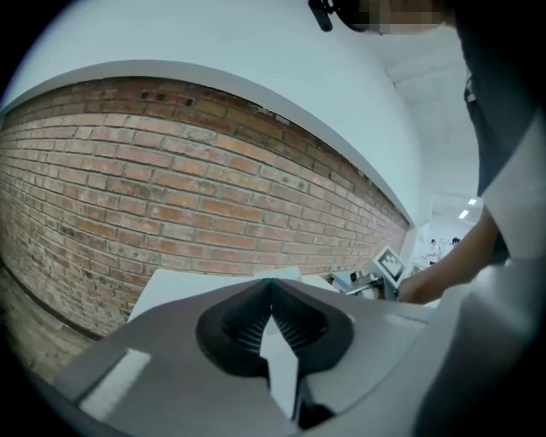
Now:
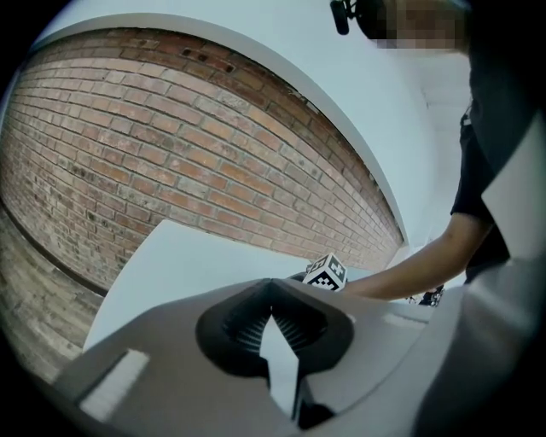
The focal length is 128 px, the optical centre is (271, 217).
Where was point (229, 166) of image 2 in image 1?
[210, 202]
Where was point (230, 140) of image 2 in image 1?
[205, 175]
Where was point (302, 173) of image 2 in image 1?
[288, 190]
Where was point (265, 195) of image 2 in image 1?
[255, 222]
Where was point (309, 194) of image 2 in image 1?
[301, 209]
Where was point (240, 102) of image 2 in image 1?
[206, 134]
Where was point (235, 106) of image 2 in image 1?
[203, 138]
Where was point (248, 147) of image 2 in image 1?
[226, 177]
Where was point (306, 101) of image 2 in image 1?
[275, 116]
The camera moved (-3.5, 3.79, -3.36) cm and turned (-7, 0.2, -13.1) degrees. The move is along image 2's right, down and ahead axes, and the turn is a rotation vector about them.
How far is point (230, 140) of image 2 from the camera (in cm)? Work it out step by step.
Match in image 1: (205, 175)
Lens distortion: too large to triangulate
Depth by eye ≈ 40.9 cm
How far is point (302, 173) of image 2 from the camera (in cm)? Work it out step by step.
Match in image 1: (288, 190)
Lens distortion: small
Corrected for the turn = (288, 190) rotated by (7, -0.2, 13.1) degrees = (296, 178)
Disparity in x = 296 − 302 = -6 px, too small to triangulate
Depth by eye ≈ 55.4 cm
